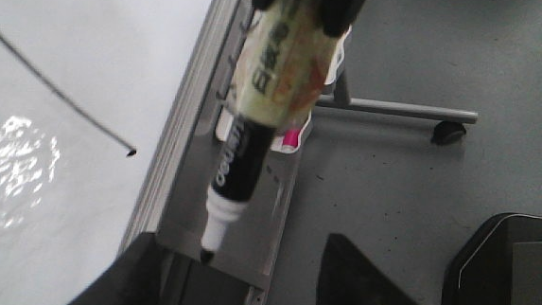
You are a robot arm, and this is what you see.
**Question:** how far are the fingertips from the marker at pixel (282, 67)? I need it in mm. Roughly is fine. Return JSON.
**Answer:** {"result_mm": 56}

